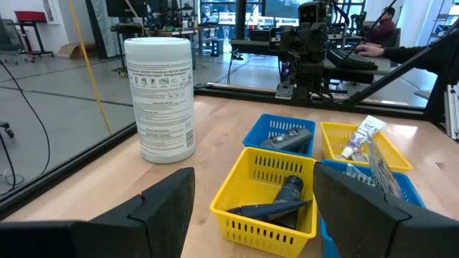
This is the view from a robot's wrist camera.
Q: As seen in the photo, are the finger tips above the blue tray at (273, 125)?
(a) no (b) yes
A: a
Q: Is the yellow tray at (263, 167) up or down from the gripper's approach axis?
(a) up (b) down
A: b
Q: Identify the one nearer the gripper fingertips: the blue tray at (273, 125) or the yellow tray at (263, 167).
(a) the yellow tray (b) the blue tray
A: a
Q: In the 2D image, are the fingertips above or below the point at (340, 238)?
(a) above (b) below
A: a
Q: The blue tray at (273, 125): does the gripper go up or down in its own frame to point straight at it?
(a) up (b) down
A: b
